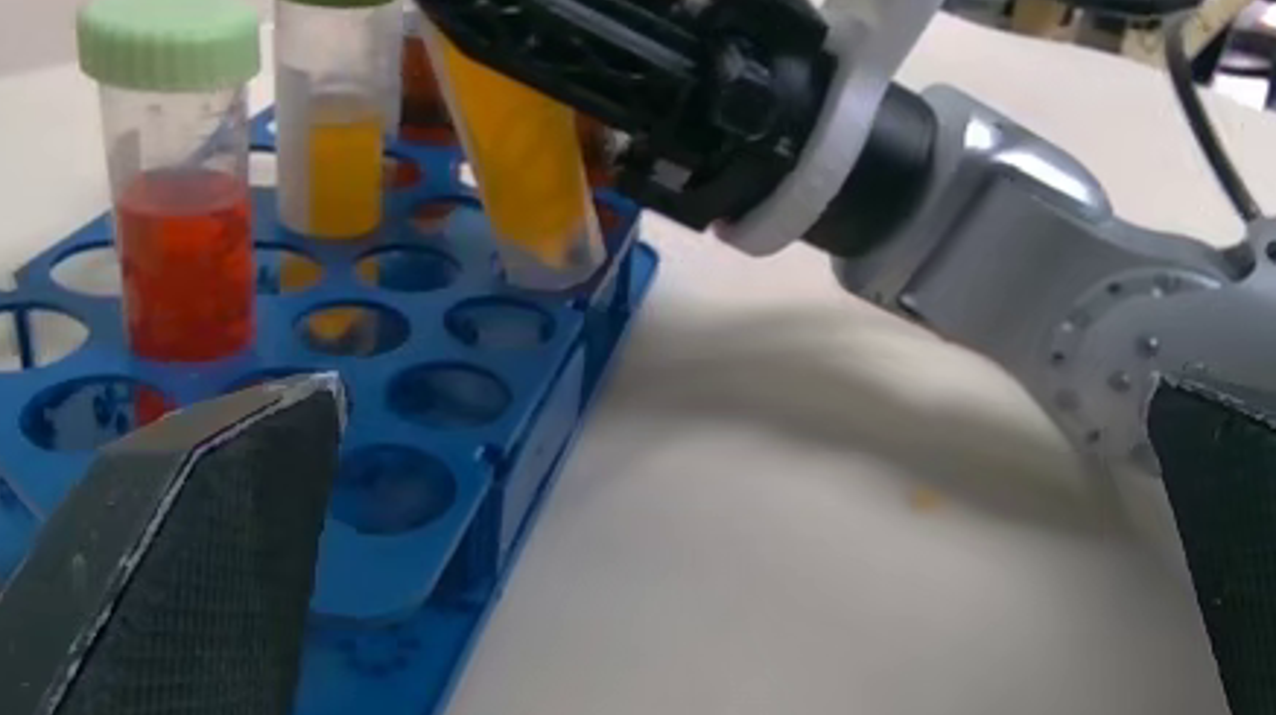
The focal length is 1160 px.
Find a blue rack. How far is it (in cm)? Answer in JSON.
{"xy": [471, 375], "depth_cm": 25.9}
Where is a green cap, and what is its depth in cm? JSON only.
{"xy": [147, 39], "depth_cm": 20.9}
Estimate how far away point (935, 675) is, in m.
0.25
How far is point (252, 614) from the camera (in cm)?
8.1
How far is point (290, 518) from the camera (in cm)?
8.9
